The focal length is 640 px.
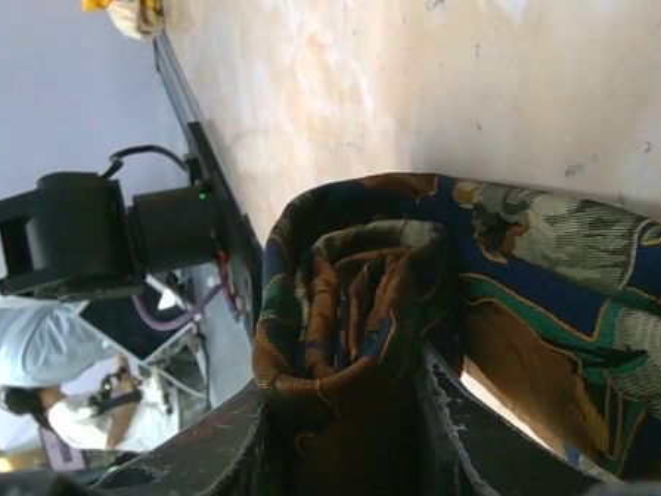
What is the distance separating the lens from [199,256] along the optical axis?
0.491 meters

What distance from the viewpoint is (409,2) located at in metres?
0.172

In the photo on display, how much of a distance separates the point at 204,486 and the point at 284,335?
2.15 inches

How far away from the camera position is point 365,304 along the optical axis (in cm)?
12.7

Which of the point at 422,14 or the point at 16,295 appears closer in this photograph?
the point at 422,14

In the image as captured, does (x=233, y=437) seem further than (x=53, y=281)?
No

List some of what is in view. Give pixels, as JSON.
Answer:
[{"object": "roll", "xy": [348, 349]}]

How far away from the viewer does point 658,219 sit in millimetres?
106

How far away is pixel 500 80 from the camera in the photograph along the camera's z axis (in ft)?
0.460

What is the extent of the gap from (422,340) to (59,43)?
0.669 meters

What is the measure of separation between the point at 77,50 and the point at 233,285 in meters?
0.353

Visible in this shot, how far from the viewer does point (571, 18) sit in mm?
116

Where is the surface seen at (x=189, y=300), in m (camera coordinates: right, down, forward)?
(-0.161, 0.061, 0.750)

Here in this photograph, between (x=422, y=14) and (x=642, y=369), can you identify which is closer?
(x=642, y=369)

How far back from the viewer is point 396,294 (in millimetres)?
123

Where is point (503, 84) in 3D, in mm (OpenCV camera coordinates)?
(39, -36, 140)

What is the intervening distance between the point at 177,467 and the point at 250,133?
0.330 m

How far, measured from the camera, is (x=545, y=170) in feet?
0.434
